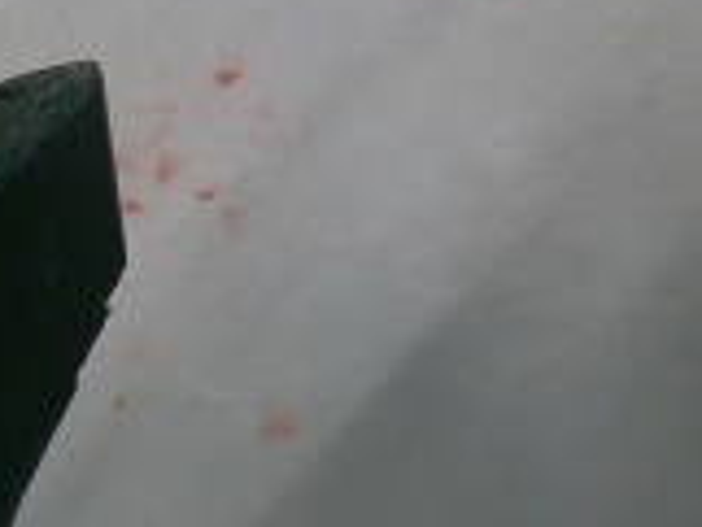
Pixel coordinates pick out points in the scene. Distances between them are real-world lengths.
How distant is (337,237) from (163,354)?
3.0cm

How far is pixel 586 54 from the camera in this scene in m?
0.133

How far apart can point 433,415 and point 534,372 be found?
0.014 metres

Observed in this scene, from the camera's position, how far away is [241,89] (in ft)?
0.497

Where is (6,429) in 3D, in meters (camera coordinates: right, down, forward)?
(-0.030, 0.014, 0.086)

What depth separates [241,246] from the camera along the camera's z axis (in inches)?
5.53

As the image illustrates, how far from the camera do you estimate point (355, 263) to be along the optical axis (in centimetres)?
13.3

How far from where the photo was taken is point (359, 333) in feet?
0.424

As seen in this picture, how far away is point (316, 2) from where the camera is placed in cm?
15.3

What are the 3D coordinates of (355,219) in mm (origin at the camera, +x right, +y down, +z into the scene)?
(1, -6, 136)

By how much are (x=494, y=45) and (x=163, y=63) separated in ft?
0.187

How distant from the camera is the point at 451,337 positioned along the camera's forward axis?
12.4cm

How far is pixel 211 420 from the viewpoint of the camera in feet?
0.432

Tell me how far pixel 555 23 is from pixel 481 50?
0.012m

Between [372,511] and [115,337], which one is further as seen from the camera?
[115,337]

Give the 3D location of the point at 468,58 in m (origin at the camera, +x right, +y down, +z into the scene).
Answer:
(0.018, -0.031, 0.139)

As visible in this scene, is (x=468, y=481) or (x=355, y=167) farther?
(x=355, y=167)

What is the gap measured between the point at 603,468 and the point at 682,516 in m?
0.010

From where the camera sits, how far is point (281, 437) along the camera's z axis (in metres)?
0.127

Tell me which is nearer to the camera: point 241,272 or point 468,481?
point 468,481
